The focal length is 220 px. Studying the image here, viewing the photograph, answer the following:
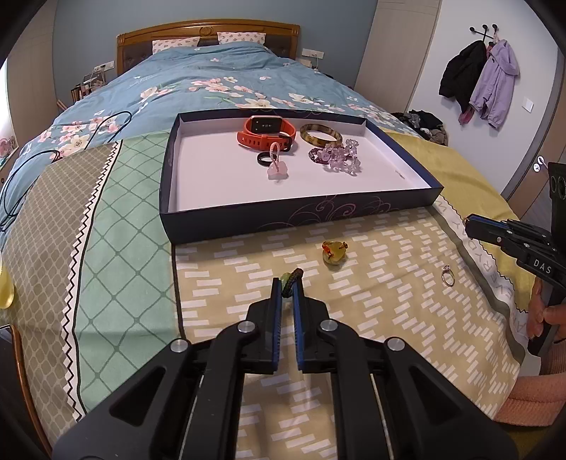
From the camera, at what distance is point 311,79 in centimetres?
107.0

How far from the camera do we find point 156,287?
4.71 inches

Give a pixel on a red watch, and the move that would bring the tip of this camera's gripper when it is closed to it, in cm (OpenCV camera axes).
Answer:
(265,129), offset (-2.6, -16.5, 13.7)

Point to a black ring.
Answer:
(264, 158)

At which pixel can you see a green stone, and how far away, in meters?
[291,278], 0.122 meters

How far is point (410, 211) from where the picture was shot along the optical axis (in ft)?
0.722

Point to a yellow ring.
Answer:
(334, 251)

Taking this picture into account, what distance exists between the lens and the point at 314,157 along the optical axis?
9.69 inches

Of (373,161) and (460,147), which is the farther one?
(460,147)

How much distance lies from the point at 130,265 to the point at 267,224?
10.8 cm

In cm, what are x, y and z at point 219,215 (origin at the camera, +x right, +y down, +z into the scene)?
(-4.3, -0.8, 13.7)

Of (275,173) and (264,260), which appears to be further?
(275,173)

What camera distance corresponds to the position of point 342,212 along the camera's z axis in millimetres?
181

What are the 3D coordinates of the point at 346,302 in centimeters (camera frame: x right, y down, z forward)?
(4.2, 5.0, 13.8)

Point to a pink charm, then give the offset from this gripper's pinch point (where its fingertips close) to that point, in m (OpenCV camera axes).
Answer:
(278, 170), offset (-0.007, -0.091, 0.078)

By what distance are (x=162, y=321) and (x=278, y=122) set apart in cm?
26.0

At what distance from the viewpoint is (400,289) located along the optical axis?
0.495 ft

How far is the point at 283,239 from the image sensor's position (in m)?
0.165

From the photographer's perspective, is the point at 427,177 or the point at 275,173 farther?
the point at 427,177

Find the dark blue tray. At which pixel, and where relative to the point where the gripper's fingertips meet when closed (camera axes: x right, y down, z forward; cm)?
(283, 221), offset (-0.1, -4.0, 3.5)

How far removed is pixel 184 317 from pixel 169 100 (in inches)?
22.37

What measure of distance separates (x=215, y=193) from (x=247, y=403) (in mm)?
163

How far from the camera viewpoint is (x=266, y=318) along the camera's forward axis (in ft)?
0.286
